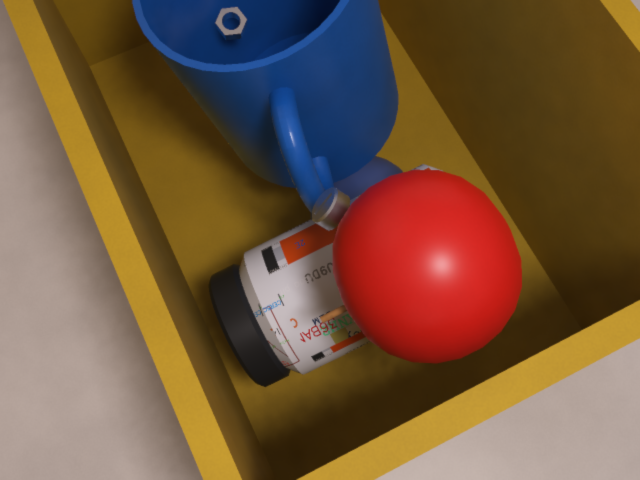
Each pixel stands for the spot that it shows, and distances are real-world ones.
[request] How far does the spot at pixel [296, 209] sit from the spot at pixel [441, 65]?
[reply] 11.6 centimetres
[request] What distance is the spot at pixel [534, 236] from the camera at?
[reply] 38.3 centimetres
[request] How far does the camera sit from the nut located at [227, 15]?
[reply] 33.1 centimetres
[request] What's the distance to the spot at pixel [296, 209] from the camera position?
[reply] 40.3 centimetres
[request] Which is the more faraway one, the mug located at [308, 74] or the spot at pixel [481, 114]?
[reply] The spot at pixel [481, 114]
